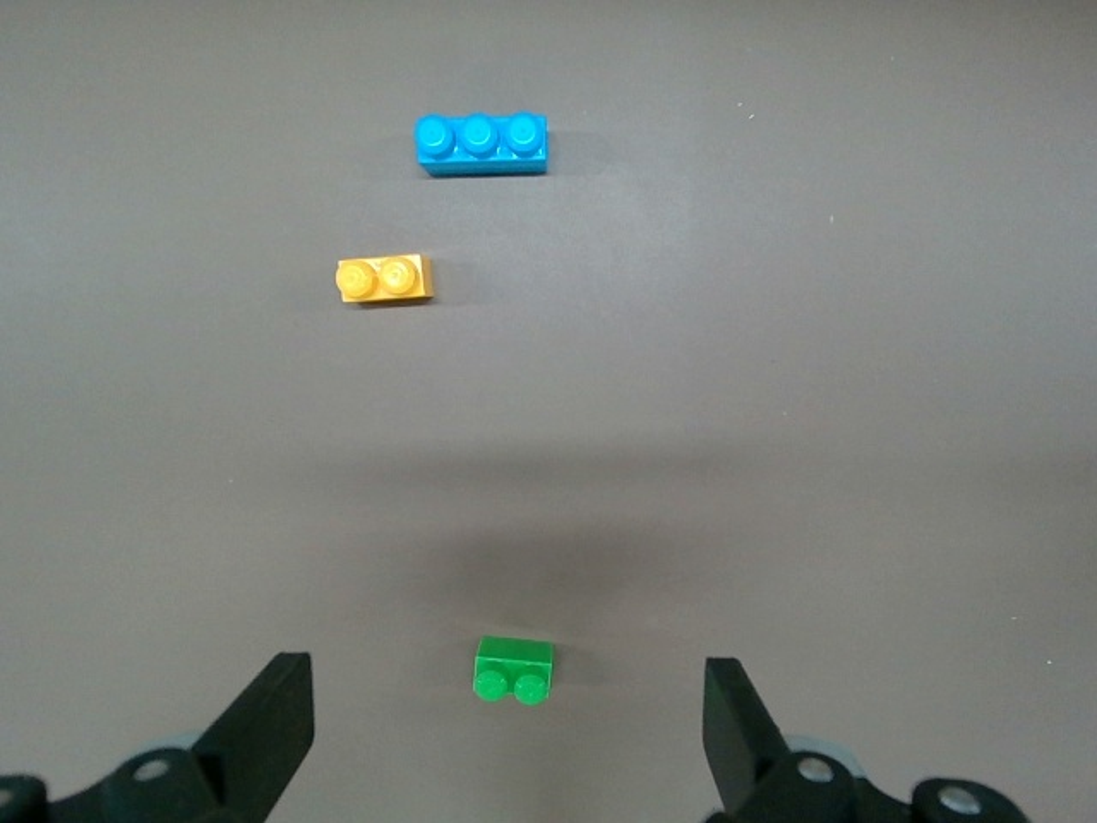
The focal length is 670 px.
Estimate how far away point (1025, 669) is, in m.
0.585
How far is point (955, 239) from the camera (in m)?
0.526
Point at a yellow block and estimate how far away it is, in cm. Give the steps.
Position in the image: (364, 278)
Edges: (336, 282), (428, 275)
Span in the image = sqrt((428 - 336)^2 + (282 - 275)^2) = 92 px
Real span ≈ 6.9 cm
Depth = focal length * real span / span in the image = 670 * 6.9 / 92 = 50.2 cm
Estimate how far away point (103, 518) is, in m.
0.567
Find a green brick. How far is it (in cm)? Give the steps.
Position in the image: (511, 667)
Edges: (476, 667), (551, 674)
Span in the image = sqrt((551 - 476)^2 + (674 - 667)^2) = 75 px
Real span ≈ 6.2 cm
Depth = focal length * real span / span in the image = 670 * 6.2 / 75 = 55.4 cm
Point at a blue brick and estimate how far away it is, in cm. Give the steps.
Position in the image: (477, 144)
Edges: (417, 146), (547, 142)
Span in the image = sqrt((547 - 417)^2 + (146 - 142)^2) = 130 px
Real span ≈ 9.3 cm
Depth = focal length * real span / span in the image = 670 * 9.3 / 130 = 47.9 cm
